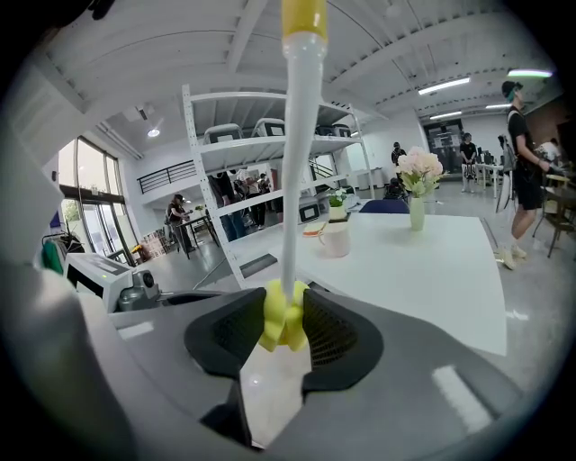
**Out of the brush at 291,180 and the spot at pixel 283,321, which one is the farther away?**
The spot at pixel 283,321.

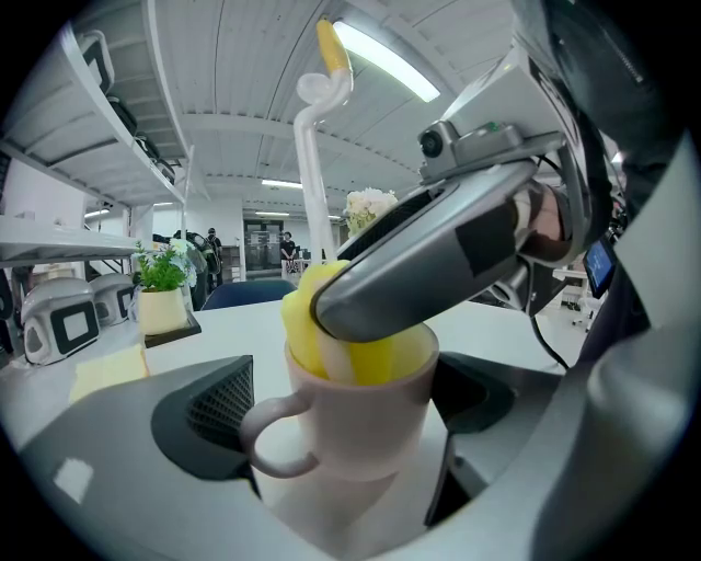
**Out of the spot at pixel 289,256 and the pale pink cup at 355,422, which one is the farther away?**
The spot at pixel 289,256.

